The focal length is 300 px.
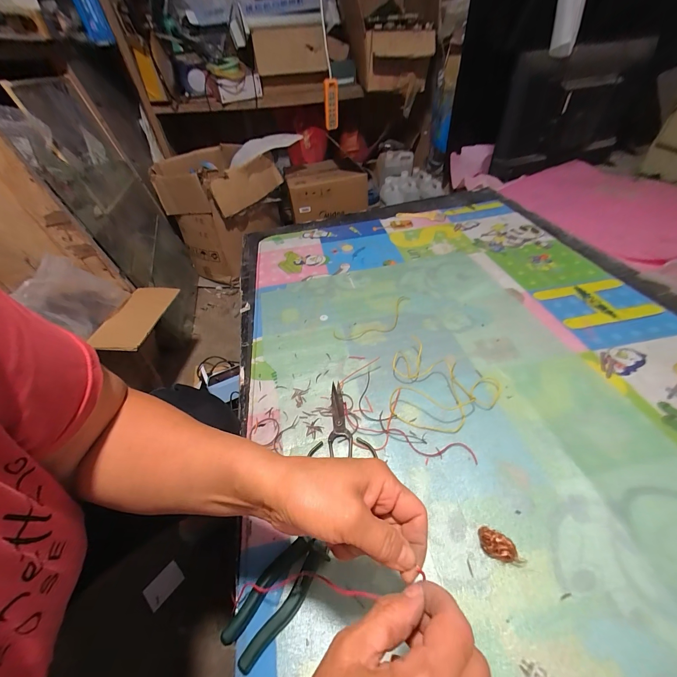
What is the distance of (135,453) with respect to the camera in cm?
24.4

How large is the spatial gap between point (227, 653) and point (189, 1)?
5.799 feet

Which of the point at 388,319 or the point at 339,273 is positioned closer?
the point at 388,319

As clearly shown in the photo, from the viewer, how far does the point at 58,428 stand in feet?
0.682

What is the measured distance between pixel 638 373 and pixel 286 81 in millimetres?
1492

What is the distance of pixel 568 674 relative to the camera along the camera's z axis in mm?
294

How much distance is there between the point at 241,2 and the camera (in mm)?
997

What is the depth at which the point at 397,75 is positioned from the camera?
1251 mm

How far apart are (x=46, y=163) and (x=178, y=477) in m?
0.894

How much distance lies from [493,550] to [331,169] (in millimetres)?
1446

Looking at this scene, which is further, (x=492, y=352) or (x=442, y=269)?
(x=442, y=269)

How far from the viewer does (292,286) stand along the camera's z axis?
81.5 centimetres

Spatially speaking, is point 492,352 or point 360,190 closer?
point 492,352

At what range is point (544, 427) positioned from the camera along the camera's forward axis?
1.549 feet

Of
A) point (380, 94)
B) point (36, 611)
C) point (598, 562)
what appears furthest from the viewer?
point (380, 94)

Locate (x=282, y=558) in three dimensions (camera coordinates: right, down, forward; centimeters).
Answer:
(-6.9, 27.2, 36.5)

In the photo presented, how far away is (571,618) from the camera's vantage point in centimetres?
32.1

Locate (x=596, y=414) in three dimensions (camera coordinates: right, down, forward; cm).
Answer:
(41.6, 12.3, 47.7)

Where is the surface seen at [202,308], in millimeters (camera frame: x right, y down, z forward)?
(-575, -129, 1254)

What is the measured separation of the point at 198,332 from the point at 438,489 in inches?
40.17

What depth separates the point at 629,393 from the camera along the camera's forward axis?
50.1 cm

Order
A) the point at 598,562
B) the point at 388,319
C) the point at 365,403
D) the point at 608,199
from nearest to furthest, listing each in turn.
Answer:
1. the point at 598,562
2. the point at 365,403
3. the point at 388,319
4. the point at 608,199

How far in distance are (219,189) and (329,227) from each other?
1.327 feet
